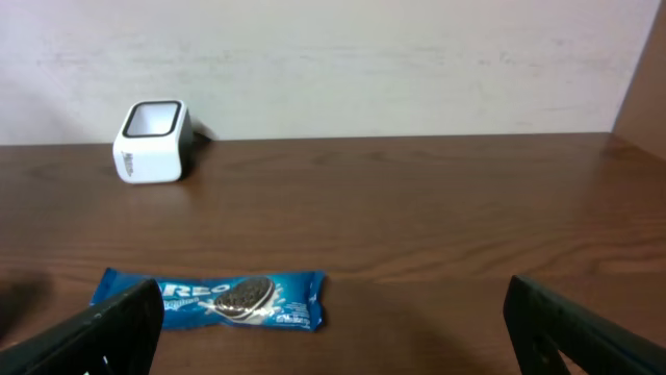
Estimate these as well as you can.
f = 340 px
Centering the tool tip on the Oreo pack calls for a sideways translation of 49 millimeters to the left.
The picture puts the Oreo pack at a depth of 278 millimeters.
